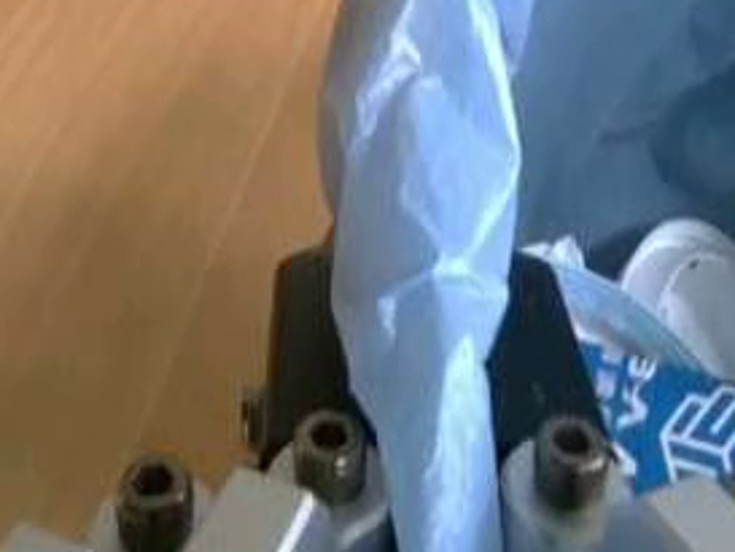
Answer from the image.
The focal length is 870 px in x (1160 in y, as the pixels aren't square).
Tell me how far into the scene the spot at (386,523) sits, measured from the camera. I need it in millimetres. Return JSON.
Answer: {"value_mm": 91}
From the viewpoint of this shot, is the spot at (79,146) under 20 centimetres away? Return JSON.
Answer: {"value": false}
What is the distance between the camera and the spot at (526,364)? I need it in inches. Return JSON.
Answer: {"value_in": 4.1}
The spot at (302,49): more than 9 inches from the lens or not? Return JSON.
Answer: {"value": true}
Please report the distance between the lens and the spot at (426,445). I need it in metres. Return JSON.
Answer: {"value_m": 0.088}
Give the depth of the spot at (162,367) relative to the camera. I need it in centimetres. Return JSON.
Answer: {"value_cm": 43.5}
